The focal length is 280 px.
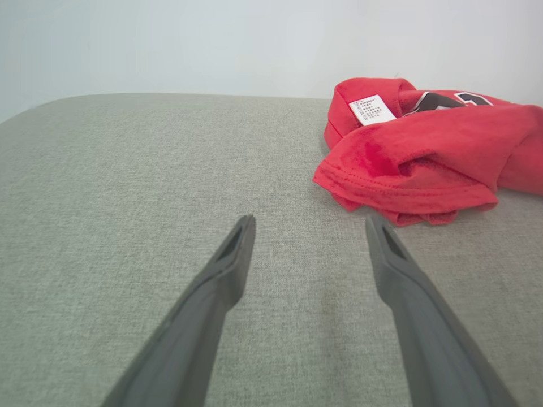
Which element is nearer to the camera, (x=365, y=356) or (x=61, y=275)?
(x=365, y=356)

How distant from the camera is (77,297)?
0.534 ft

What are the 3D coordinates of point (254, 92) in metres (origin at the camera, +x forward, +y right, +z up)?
(0.575, -0.034, 0.227)

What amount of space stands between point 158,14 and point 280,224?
509mm

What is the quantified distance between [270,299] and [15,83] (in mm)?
726

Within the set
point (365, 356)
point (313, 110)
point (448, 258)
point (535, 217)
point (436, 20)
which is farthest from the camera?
point (436, 20)

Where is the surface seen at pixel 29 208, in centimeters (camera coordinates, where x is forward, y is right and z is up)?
(21.6, -17.8, -0.4)

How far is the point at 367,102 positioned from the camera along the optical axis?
0.706 ft

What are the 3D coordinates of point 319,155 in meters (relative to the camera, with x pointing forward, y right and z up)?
(0.254, 0.045, 0.045)

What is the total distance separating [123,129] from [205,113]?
0.09m

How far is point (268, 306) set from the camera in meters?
0.15

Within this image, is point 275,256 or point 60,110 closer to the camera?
point 275,256

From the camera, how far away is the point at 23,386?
13.3 centimetres

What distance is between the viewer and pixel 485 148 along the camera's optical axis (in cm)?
17.1

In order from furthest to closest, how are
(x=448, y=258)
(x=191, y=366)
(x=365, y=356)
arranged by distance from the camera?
1. (x=448, y=258)
2. (x=365, y=356)
3. (x=191, y=366)

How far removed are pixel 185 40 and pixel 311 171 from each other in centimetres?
44.3

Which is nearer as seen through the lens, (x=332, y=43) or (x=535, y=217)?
(x=535, y=217)

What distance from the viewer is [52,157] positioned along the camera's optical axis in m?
0.27

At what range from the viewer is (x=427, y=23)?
0.48m

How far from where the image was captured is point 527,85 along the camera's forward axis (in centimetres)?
52.9

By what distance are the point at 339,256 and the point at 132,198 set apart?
0.526 ft

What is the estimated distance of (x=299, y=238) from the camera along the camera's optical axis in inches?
7.26

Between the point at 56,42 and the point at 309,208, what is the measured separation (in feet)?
2.02
